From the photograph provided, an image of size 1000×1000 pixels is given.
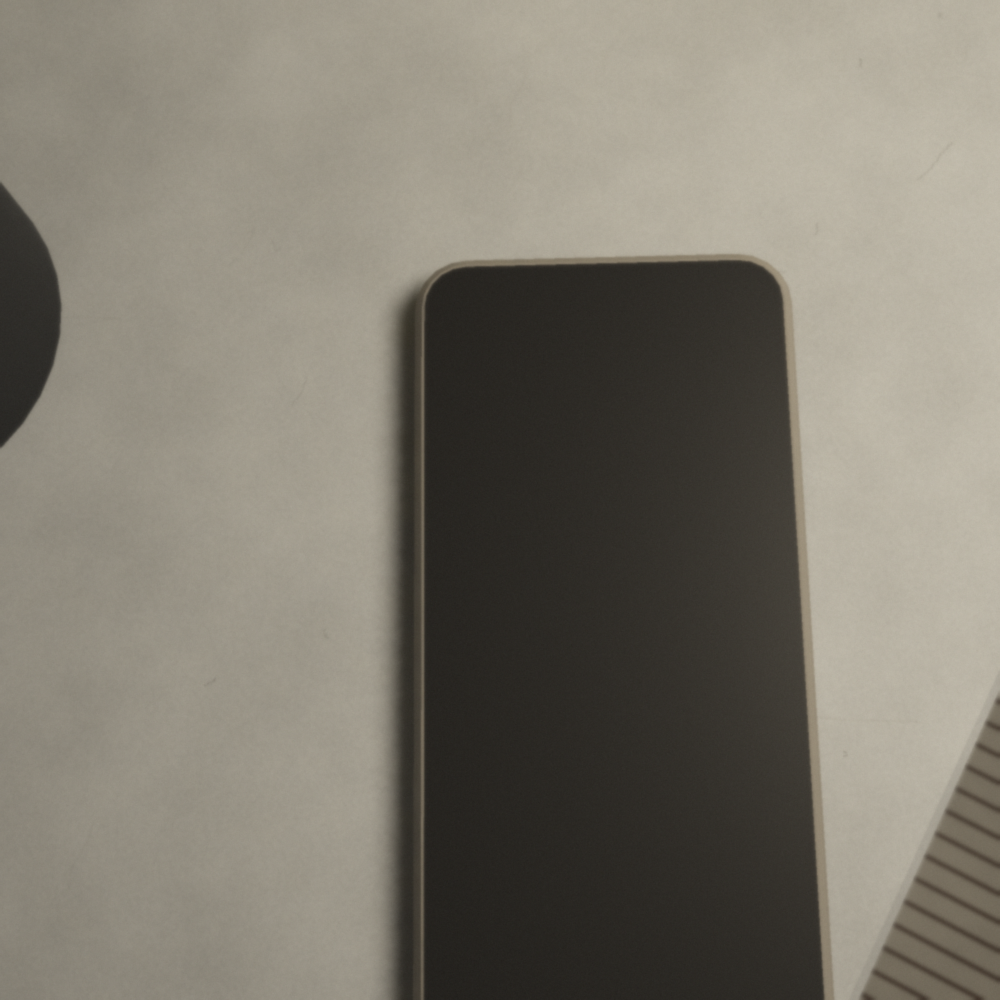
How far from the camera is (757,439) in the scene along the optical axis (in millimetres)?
294

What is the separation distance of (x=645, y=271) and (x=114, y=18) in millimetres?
129

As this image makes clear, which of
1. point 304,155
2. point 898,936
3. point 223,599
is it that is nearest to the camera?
point 223,599

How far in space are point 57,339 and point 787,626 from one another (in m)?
0.156

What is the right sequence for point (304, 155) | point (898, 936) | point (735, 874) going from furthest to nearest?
1. point (898, 936)
2. point (304, 155)
3. point (735, 874)

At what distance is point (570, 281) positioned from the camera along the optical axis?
0.996 ft

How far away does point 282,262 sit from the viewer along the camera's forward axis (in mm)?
316

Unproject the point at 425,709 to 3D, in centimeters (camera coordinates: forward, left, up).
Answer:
(28.4, 1.4, -3.9)

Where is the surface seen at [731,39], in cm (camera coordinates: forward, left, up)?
(32.4, -4.9, 9.7)

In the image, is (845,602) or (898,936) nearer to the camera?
(845,602)

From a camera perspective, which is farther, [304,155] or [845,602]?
[304,155]

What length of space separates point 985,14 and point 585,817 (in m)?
0.187

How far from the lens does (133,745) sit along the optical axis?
0.961ft

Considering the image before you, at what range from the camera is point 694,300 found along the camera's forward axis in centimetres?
30.2

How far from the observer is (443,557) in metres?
0.291

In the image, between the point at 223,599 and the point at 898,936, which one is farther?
the point at 898,936

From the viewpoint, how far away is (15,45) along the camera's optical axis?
13.00 inches

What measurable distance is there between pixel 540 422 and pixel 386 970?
106 millimetres

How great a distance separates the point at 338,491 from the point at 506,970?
9.6 cm

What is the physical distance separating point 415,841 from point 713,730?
5.8cm

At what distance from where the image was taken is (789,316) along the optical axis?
301mm

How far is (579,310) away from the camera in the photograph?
0.991 ft

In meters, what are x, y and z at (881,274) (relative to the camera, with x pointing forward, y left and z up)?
(0.310, -0.077, 0.045)
